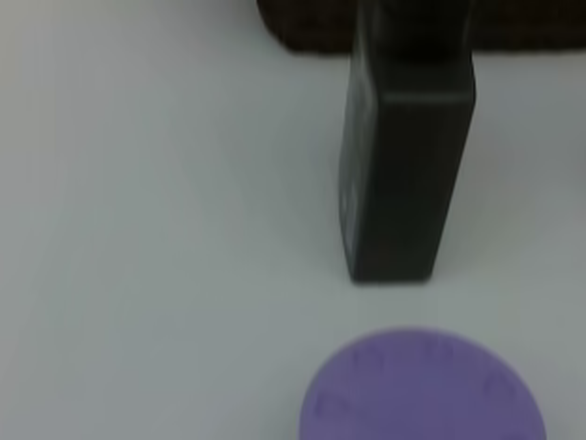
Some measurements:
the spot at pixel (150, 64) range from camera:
526 mm
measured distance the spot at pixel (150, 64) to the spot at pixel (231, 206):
93 mm
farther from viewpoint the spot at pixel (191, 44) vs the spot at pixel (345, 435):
the spot at pixel (191, 44)
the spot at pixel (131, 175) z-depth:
482 mm
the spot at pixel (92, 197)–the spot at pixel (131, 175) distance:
20 mm
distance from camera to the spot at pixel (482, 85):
526 mm
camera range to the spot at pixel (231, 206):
473 mm
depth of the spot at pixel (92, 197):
472 mm
